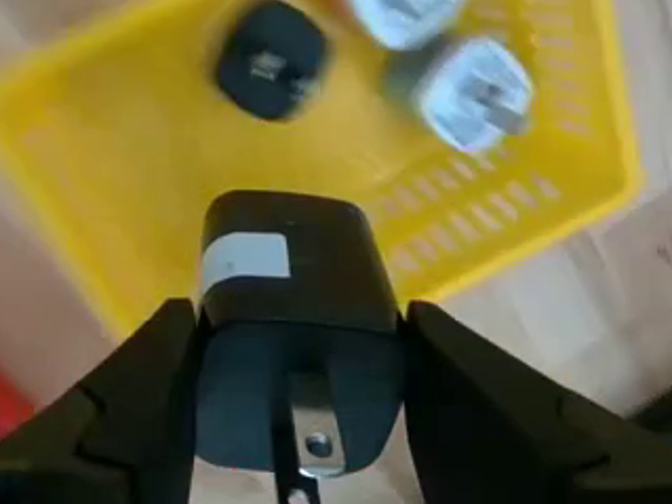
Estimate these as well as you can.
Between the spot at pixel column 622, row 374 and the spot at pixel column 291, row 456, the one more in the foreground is the spot at pixel column 291, row 456.
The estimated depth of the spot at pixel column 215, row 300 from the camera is 95 mm.
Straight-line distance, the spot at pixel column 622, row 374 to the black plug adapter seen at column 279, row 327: 284 mm.
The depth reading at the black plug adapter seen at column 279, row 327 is 92 mm.
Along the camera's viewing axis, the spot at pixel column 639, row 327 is 326 mm out.
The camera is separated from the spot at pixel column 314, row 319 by 93 mm.
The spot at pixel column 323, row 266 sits 105 mm from the camera.
